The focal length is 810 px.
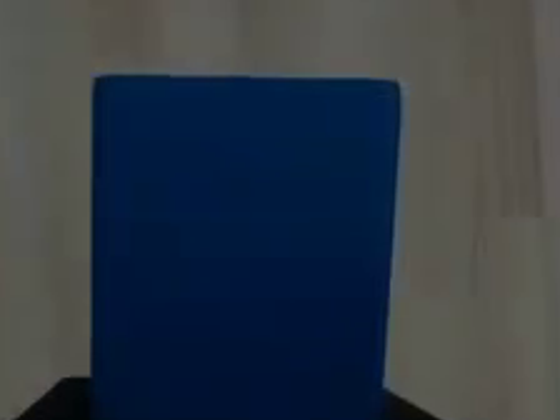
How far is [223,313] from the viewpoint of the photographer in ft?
0.260

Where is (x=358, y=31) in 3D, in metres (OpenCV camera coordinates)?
(0.019, -0.046, 0.223)

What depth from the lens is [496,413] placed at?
24.0cm

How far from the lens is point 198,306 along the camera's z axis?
0.079 m

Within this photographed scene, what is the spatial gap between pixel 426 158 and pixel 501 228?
30 millimetres

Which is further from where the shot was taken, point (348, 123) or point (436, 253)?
point (436, 253)

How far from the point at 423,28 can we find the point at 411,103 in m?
0.020

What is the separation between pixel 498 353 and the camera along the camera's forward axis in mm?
240

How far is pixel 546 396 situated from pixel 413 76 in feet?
0.327

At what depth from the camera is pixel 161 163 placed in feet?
0.252

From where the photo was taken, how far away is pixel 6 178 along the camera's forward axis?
188 mm

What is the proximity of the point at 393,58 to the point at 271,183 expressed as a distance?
15.6cm

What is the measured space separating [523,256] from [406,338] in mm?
42

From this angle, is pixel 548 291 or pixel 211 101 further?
pixel 548 291

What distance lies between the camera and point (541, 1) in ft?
0.800

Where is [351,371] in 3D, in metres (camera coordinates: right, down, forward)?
(0.007, 0.016, 0.082)

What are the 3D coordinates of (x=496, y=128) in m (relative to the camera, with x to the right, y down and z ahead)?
(0.058, -0.022, 0.239)

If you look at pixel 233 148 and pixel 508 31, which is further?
pixel 508 31

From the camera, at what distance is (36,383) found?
0.625 feet

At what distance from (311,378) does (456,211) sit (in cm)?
16.0

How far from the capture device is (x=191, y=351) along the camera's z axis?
0.079 metres
